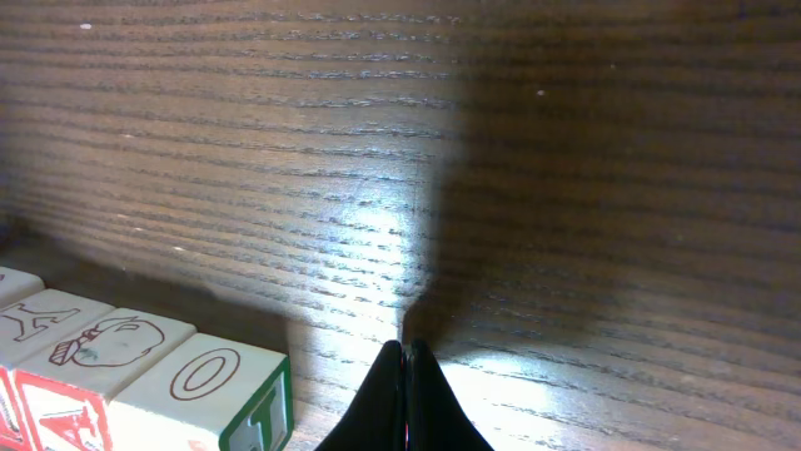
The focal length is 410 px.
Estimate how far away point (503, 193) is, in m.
0.08
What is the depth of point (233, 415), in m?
0.09
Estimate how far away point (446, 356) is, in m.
0.10
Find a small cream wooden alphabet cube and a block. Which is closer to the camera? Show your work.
Small cream wooden alphabet cube: pixel (51, 313), depth ≈ 12.0 cm
Block: pixel (209, 401), depth ≈ 9.5 cm
Comparison: 9.5 < 12.0
Closer to the camera: block
